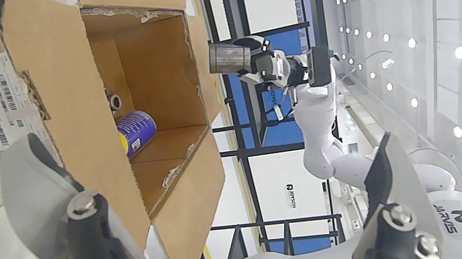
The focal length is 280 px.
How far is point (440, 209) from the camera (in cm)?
46.6
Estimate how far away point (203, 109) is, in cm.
57.5
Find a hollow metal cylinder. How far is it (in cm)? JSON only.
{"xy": [226, 59], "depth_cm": 50.8}
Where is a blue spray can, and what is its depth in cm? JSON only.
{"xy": [137, 129], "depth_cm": 47.0}
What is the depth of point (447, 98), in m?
4.785
